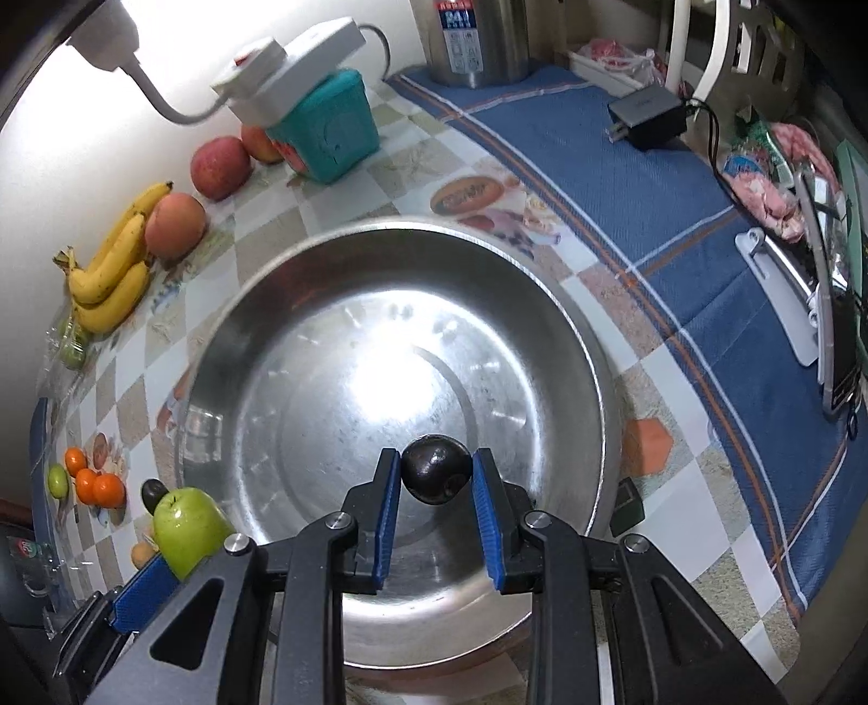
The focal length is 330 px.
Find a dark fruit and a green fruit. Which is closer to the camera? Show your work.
Dark fruit: at (435, 463), depth ≈ 11.4 cm
Green fruit: at (191, 527), depth ≈ 9.0 cm
Depths: 9.0 < 11.4
Closer to the camera: green fruit
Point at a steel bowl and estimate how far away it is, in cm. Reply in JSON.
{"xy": [390, 331], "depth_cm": 18.4}
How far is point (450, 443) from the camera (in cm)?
12.1
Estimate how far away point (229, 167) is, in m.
0.250
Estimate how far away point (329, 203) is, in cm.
23.2
